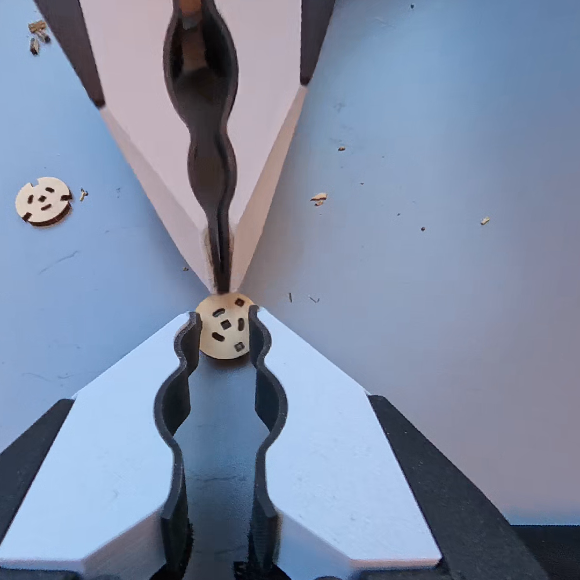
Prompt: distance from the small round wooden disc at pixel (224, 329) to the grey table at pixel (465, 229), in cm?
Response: 10.5 centimeters

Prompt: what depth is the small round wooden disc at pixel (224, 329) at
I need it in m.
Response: 0.154 meters

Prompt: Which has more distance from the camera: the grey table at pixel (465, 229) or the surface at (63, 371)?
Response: The grey table at pixel (465, 229)

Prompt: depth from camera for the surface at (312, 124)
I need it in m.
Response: 0.213 meters

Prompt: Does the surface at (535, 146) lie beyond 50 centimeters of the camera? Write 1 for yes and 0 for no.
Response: 0

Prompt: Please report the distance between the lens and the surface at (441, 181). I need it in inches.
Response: 7.9 inches

